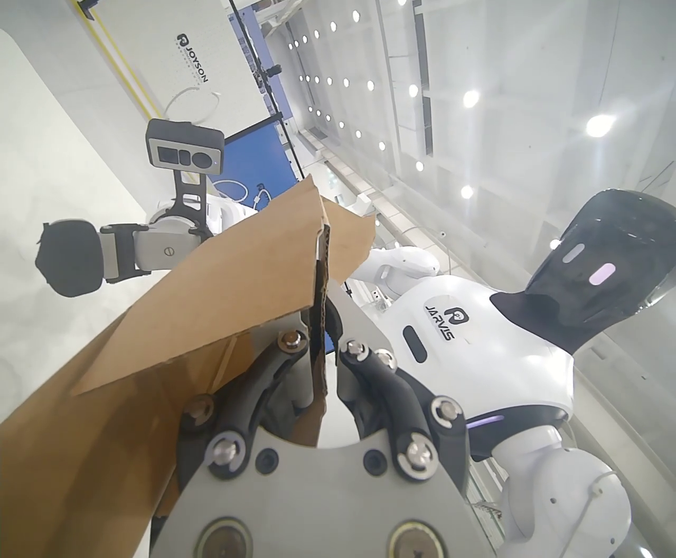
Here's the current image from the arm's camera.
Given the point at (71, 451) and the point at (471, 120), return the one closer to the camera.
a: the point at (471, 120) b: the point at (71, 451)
b
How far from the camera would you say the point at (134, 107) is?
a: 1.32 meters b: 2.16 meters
b
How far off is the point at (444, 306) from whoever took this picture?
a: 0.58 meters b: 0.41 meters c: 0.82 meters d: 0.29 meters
b
